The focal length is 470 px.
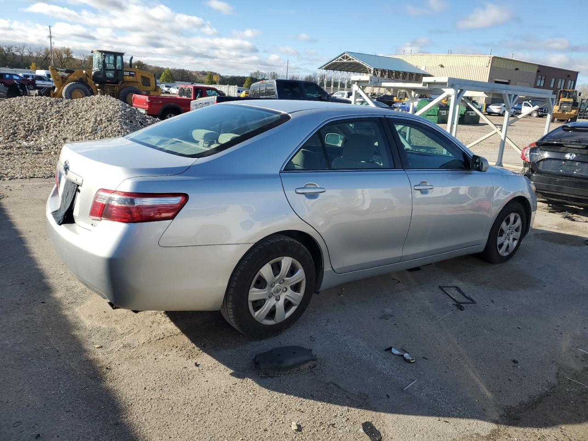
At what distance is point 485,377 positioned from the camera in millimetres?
3148

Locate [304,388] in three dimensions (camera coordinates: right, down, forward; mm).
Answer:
(67, 1035, 2924)

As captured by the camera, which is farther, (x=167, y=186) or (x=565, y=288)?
(x=565, y=288)

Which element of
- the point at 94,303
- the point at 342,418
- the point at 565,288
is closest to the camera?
the point at 342,418

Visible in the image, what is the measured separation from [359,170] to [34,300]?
9.16ft

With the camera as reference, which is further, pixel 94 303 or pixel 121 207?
pixel 94 303

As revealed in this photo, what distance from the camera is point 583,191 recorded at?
23.3ft

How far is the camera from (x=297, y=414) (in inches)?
106

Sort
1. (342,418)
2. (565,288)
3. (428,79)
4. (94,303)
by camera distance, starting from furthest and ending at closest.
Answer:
(428,79) > (565,288) > (94,303) > (342,418)

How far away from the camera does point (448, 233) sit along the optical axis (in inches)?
174

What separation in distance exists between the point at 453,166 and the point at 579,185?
3867 millimetres

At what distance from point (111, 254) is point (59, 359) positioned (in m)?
0.89

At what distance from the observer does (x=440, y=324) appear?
3852mm

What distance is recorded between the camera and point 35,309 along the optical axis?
3645mm

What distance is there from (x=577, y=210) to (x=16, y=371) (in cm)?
881

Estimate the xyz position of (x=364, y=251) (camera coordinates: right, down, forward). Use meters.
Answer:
(0.57, 0.24, 3.80)

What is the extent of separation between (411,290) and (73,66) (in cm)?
8653

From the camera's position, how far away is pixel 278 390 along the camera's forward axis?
2896 millimetres

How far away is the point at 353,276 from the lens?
12.7 feet

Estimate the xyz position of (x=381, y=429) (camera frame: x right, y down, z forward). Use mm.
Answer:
(480, 1152, 2617)

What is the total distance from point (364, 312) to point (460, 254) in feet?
4.66

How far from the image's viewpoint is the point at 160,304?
2928 millimetres

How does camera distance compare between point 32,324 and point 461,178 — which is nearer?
point 32,324
